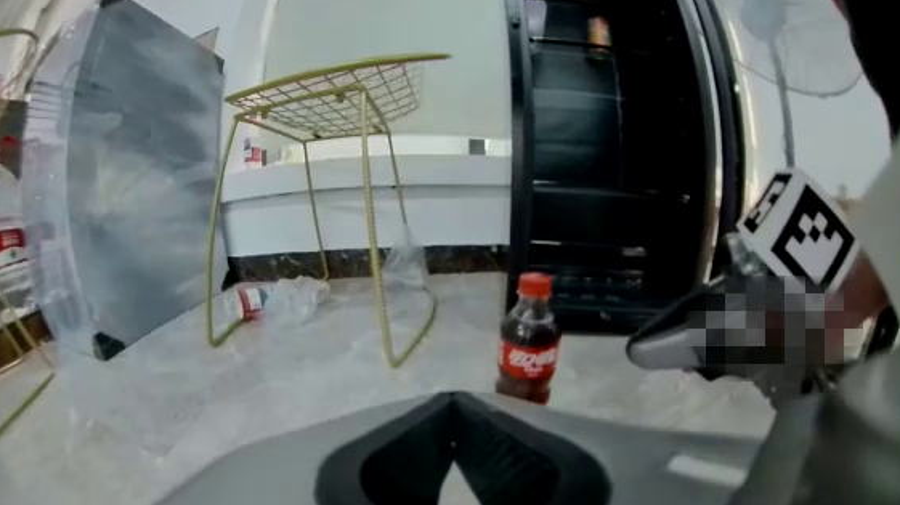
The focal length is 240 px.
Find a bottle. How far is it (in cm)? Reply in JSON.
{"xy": [530, 339], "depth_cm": 20.4}
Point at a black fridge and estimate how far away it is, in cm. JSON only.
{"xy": [608, 108], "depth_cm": 48.6}
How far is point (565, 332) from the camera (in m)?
0.40
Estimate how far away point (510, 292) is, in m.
0.39
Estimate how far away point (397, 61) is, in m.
0.31
